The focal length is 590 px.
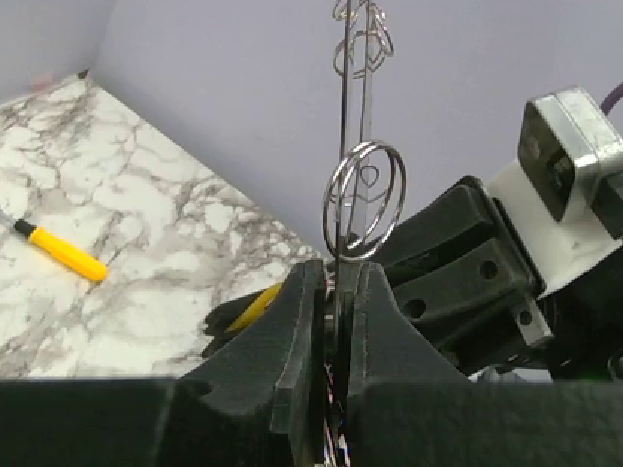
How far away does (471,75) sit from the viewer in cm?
68.8

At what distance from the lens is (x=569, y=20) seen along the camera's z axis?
618mm

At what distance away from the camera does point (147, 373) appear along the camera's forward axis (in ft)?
1.946

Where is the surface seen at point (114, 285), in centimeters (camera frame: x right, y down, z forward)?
(-20.5, 5.4, 64.0)

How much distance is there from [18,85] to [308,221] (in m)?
0.413

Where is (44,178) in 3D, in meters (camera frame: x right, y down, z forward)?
(-0.300, -0.064, 0.687)

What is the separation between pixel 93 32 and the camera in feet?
2.634

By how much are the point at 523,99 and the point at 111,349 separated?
533mm

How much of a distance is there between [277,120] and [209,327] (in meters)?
0.600

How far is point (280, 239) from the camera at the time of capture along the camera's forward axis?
82.8 cm

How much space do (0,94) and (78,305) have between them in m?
0.298

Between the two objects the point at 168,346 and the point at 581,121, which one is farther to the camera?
the point at 168,346

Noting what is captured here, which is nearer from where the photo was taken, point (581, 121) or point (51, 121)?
point (581, 121)

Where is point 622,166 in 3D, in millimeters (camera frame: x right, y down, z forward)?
(116, -25, 207)

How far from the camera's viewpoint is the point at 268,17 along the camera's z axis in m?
0.743

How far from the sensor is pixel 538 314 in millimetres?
229

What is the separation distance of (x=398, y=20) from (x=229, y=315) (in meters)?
0.554

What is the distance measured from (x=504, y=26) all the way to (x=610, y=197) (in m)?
0.505

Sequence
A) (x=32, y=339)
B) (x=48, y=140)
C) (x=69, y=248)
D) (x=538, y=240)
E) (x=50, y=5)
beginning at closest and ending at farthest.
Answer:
(x=538, y=240)
(x=32, y=339)
(x=69, y=248)
(x=50, y=5)
(x=48, y=140)

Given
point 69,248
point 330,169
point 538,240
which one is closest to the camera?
point 538,240

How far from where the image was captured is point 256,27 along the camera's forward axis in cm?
75.6

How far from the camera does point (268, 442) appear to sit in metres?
0.054

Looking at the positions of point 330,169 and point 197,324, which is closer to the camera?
point 197,324
